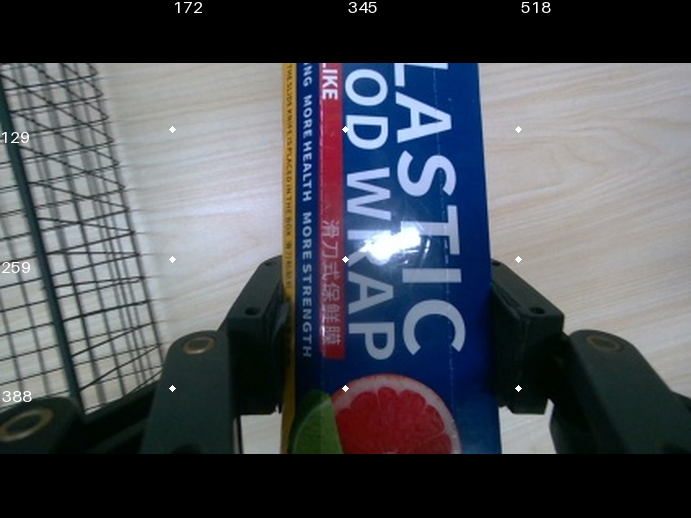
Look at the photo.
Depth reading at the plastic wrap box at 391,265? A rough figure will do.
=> 8 centimeters.
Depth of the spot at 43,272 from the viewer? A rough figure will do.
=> 12 centimeters.
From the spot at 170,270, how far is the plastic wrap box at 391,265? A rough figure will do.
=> 17 centimeters.
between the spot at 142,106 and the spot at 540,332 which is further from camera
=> The spot at 142,106.
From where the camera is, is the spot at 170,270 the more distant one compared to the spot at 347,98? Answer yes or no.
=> Yes.
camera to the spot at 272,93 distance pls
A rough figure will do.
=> 21 centimeters.
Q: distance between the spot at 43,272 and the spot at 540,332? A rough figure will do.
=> 15 centimeters.
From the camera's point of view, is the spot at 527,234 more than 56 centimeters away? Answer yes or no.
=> No.
